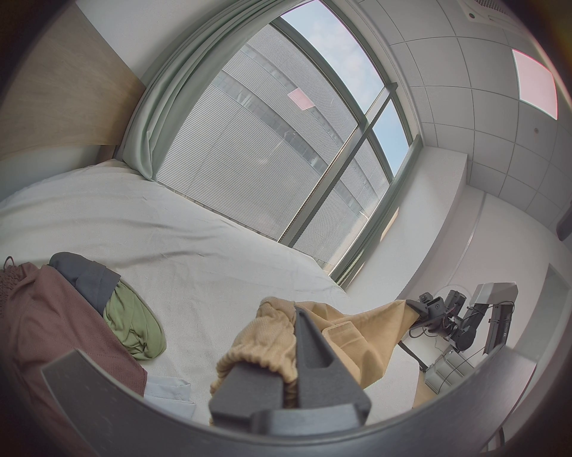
The scene depth at the point at x=290, y=142 is 126 cm.
The scene depth at the point at x=388, y=121 is 159 cm.
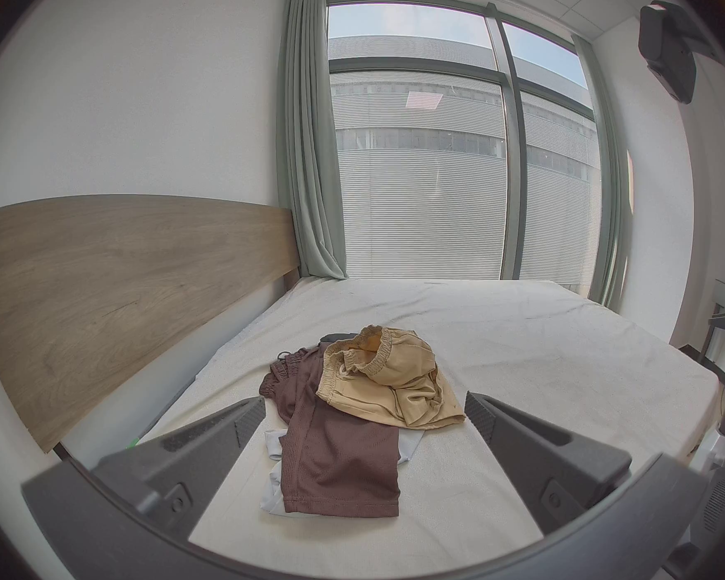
The scene depth at the point at x=414, y=292 is 116 cm.
The scene depth at the point at x=384, y=197 is 146 cm.
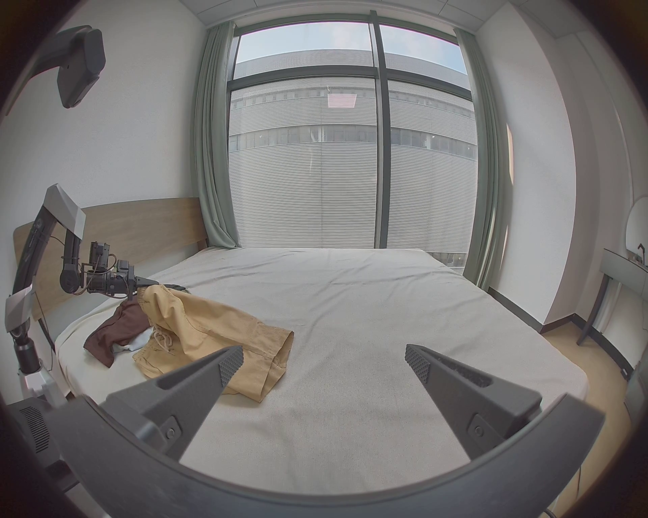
The scene depth at the point at x=264, y=282 is 82 cm.
The scene depth at the point at x=385, y=192 is 133 cm.
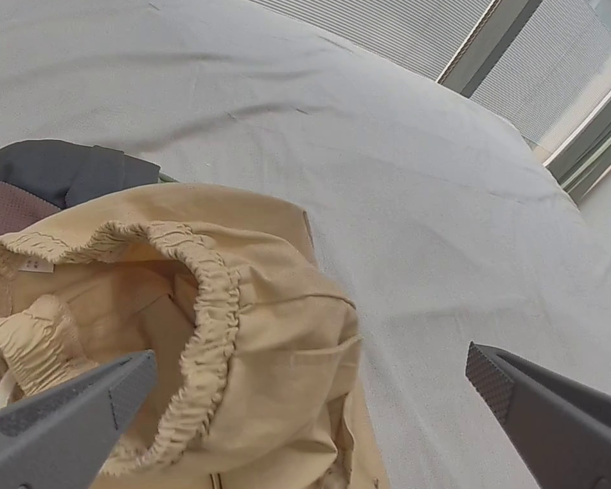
The scene depth at the point at x=223, y=240 is 16 cm.
The scene depth at the point at x=93, y=64 is 37 cm.
